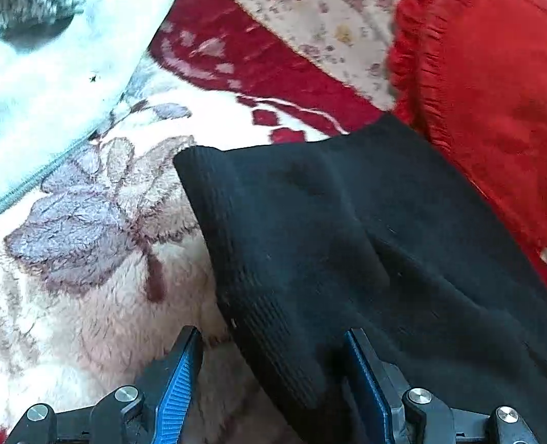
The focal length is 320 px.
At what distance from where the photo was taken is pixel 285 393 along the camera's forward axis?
0.312 ft

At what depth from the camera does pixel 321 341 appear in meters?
0.119

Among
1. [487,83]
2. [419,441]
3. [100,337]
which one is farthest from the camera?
[487,83]

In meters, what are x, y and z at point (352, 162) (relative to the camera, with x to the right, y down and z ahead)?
(0.054, -0.042, 0.211)

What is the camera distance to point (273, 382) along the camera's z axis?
0.097 metres

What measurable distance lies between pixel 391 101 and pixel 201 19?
26.0 cm

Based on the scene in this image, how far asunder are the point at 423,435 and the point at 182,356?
7.8cm

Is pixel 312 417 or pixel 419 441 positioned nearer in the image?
pixel 419 441

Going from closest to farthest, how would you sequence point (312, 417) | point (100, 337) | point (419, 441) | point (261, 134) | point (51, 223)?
point (419, 441) → point (312, 417) → point (100, 337) → point (51, 223) → point (261, 134)

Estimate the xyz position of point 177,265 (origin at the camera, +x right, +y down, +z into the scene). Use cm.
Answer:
(-4.6, 2.0, 14.6)

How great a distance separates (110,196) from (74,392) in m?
0.107

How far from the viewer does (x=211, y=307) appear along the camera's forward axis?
0.140 metres

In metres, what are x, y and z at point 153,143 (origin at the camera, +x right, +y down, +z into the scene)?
(-0.077, -0.053, 0.192)

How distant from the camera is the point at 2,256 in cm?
12.8

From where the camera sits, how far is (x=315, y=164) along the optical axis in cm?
17.6

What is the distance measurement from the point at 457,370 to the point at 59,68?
0.319 metres

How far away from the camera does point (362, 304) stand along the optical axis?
0.147 meters

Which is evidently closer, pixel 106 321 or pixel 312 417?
pixel 312 417

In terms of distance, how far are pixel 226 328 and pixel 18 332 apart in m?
0.108

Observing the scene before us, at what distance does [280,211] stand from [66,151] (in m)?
0.146

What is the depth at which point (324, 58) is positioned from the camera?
0.387m

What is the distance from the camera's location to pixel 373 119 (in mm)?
279

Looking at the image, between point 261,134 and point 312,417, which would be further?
point 261,134
